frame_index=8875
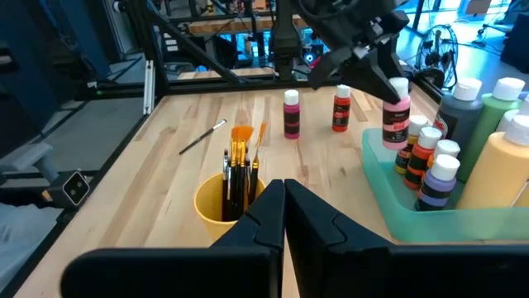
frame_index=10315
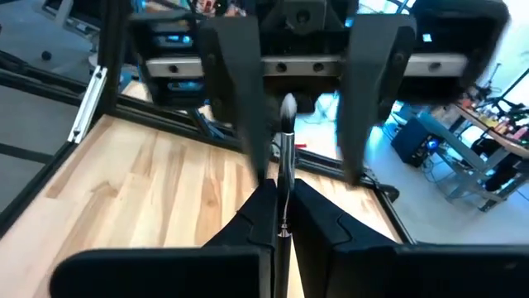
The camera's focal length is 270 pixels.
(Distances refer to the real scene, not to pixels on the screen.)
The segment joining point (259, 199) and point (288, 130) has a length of 3 centimeters.
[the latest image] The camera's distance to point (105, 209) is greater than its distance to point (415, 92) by 24 centimeters.
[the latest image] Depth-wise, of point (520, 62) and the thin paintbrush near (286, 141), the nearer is the thin paintbrush near (286, 141).
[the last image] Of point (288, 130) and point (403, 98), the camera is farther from point (403, 98).
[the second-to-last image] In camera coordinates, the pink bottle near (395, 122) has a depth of 36 centimeters.
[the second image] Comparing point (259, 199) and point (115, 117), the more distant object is point (115, 117).
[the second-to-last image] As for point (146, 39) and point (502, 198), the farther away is point (146, 39).
